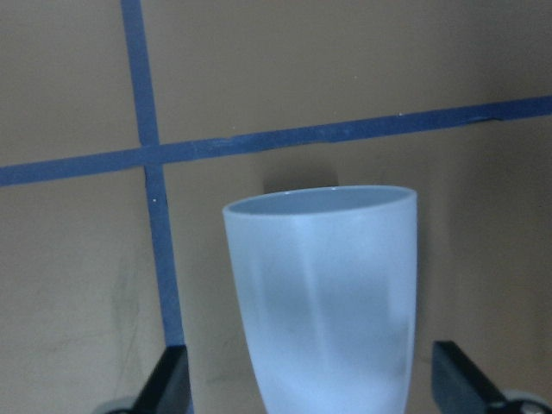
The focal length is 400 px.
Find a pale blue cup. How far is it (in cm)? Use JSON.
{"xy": [323, 258], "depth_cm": 13.6}
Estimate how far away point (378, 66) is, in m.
0.206
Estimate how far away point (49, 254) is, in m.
0.206
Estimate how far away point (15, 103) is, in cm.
20.3
